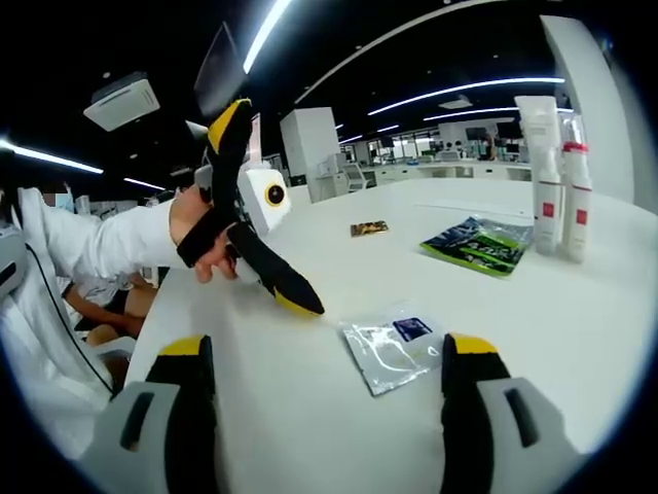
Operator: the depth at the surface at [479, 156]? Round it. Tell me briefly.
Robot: Estimated at 3.73m.
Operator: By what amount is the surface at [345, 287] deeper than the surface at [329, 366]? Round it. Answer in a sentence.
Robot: I'd say 0.09m.
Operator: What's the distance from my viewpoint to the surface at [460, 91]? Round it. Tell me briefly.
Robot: 3.24m from the camera.
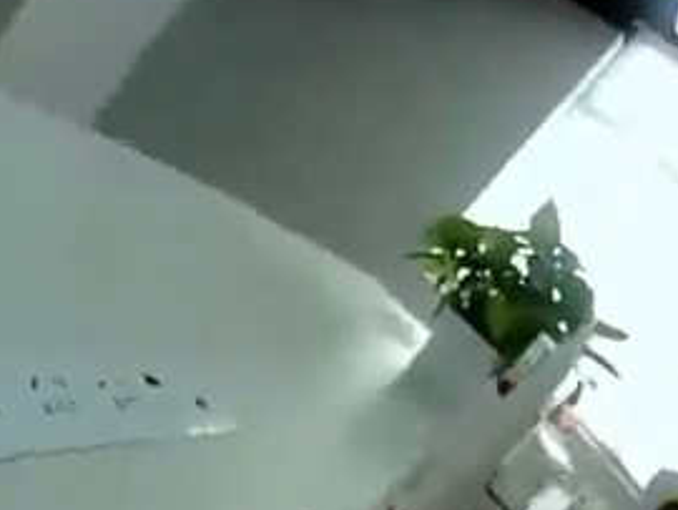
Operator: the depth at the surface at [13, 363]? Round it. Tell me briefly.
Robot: Estimated at 0.25m.
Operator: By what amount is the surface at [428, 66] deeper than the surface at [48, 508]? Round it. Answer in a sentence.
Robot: I'd say 2.34m.
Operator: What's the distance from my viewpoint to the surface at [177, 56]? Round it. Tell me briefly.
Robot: 2.90m from the camera.
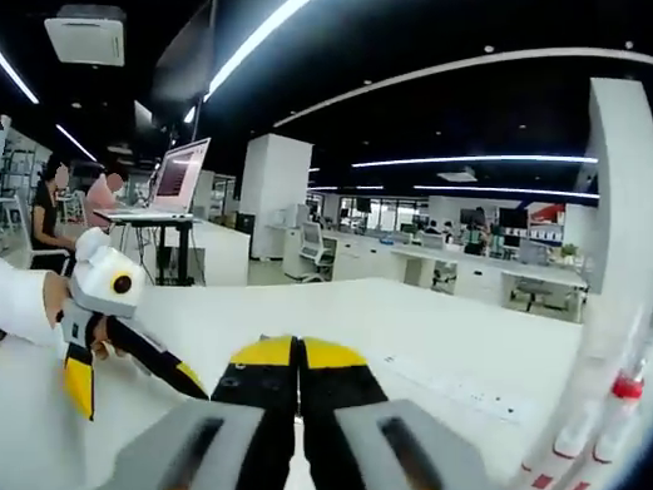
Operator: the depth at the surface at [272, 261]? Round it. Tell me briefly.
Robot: Estimated at 4.52m.
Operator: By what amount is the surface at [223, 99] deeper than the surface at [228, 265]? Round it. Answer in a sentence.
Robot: I'd say 1.39m.
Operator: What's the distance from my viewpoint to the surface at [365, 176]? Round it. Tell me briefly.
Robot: 4.97m from the camera.
